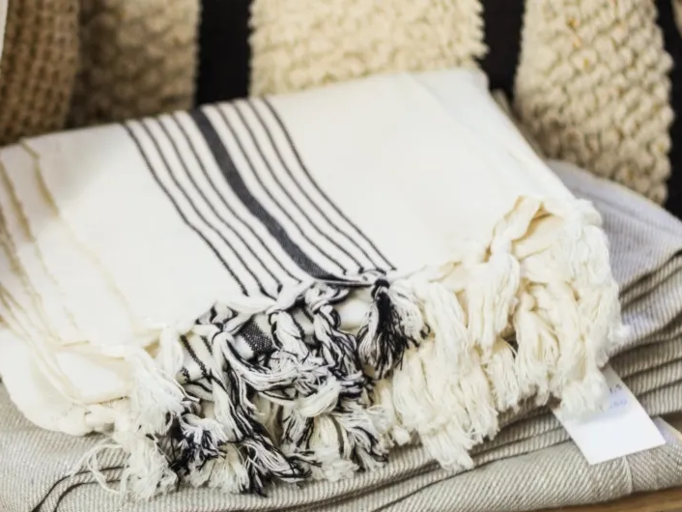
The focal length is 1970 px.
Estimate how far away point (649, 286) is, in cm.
101.0
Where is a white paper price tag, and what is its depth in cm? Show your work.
Pixel: (613, 426)
Endpoints: (571, 437), (654, 421)
Size in the image = √((654 − 571)² + (437 − 421)²) = 85 px
Actual size ≈ 4.3 cm
Depth = focal length × actual size / size in the image = 1970 × 4.3 / 85 = 99.7 cm
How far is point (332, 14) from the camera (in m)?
1.16
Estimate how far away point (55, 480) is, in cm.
95.6
